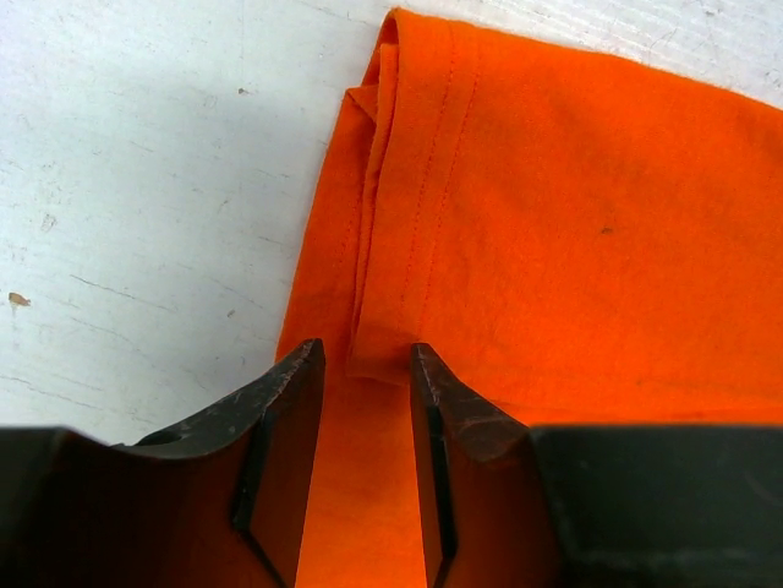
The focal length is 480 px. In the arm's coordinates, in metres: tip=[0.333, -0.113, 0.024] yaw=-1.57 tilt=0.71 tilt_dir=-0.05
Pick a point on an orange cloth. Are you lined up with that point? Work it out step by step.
Orange cloth: at (551, 213)
Where the gripper would land, going straight down: (365, 348)
Error right in the image ≈ 0.059 m
Error up in the image ≈ 0.043 m
Image right, in the arm's axes = (cos(yaw), sin(yaw)) = (cos(-1.57), sin(-1.57)) = (0.001, -1.000)
Image up, in the arm's axes = (-sin(yaw), cos(yaw)) = (1.000, 0.001)
Move = error right × image right + error up × image up = 0.059 × (0.001, -1.000) + 0.043 × (1.000, 0.001) = (0.043, -0.059) m
Target = tip + move = (0.333, -0.113) + (0.043, -0.059) = (0.376, -0.172) m
Distance to move = √(0.043² + (-0.059)²) = 0.073 m
Lined up (within 0.02 m)? 0.073 ≥ 0.02, so no
